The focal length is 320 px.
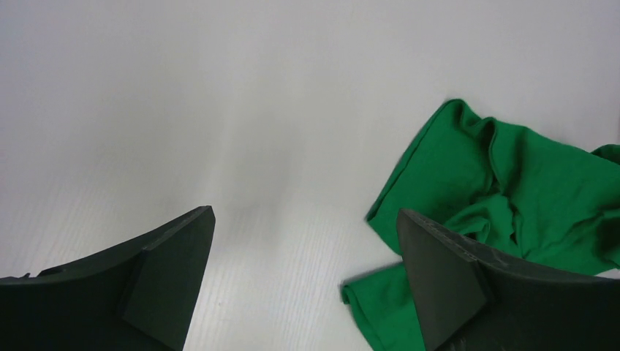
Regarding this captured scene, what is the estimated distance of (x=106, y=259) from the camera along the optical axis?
8.5 centimetres

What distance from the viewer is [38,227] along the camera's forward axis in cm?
22.7

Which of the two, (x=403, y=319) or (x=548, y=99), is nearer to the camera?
(x=403, y=319)

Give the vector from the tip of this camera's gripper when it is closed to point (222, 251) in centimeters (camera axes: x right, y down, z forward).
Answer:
(-7.2, 4.7, 12.2)

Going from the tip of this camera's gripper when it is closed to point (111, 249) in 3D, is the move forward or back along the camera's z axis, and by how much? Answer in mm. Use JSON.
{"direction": "back", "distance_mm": 55}

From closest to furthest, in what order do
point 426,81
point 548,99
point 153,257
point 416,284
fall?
point 153,257
point 416,284
point 426,81
point 548,99

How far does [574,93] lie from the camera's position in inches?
18.52

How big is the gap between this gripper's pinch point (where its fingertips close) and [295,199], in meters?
0.149

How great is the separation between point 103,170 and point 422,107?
32.0 centimetres

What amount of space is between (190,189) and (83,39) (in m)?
0.141

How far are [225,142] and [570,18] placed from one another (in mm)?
556

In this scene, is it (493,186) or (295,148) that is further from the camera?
(493,186)

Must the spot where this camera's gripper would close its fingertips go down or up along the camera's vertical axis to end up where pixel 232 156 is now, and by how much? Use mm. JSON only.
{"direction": "up", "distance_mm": 36}

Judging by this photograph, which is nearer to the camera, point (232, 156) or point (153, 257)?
point (153, 257)

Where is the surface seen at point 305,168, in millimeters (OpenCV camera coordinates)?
(-4, -7, 304)

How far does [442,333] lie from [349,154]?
0.232 meters

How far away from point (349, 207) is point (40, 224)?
25.3cm

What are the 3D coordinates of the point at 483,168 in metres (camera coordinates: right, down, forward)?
(0.212, -0.009, 0.383)

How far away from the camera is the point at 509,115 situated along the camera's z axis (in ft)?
1.359

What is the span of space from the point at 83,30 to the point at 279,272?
25.5 centimetres

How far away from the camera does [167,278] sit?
10.2 cm

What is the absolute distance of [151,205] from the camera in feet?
0.835

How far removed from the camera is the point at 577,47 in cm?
48.1

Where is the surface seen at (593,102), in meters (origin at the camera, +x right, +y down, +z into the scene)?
(0.442, -0.115, 0.487)

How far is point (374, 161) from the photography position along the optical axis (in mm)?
332

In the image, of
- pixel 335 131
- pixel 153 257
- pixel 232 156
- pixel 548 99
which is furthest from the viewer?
pixel 548 99

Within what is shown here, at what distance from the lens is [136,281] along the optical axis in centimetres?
8.4
